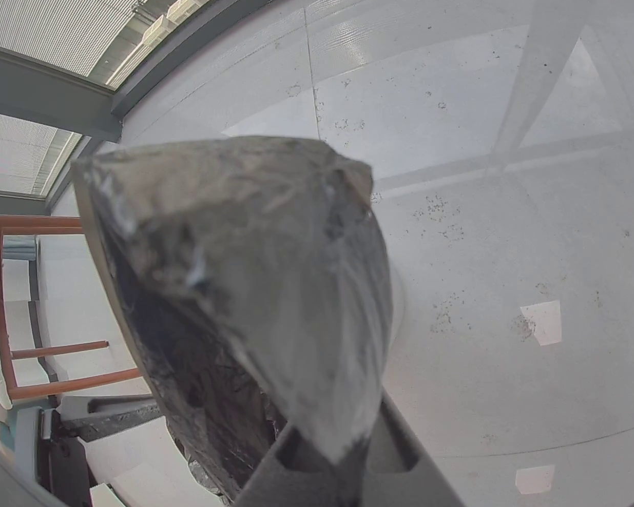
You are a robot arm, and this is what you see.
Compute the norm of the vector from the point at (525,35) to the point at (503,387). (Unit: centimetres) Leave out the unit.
50.6

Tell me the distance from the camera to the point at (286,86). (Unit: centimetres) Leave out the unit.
43.4

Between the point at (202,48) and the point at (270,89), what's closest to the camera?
point at (270,89)

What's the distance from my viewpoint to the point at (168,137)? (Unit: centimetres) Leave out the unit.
62.1

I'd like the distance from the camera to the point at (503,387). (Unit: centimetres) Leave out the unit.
28.8

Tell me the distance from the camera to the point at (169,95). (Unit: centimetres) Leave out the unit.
62.9

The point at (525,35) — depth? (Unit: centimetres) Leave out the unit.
23.5

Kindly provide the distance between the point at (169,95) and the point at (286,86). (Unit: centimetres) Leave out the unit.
43.1

